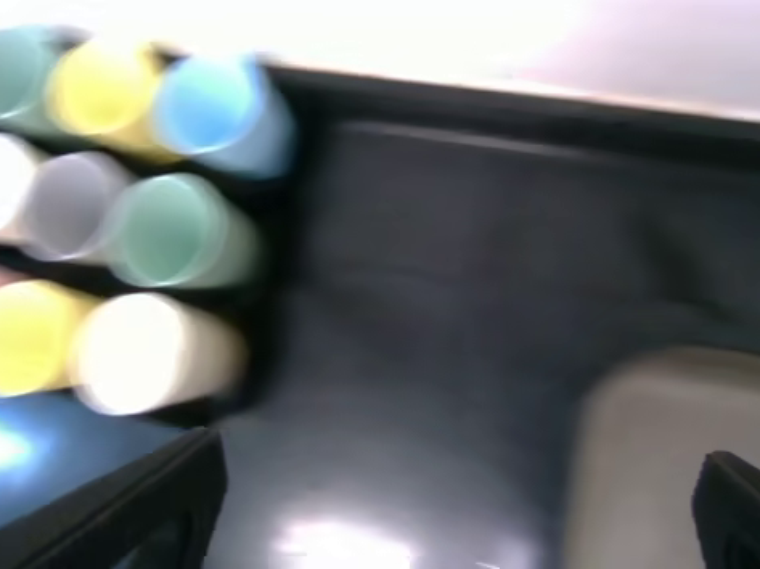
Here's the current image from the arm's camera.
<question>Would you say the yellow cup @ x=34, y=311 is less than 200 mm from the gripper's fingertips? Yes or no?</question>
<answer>no</answer>
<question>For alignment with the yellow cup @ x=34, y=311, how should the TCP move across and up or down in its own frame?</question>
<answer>left by 289 mm / down by 105 mm</answer>
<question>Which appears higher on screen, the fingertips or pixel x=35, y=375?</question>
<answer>pixel x=35, y=375</answer>
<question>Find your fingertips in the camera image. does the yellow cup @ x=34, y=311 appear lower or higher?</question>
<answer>higher</answer>
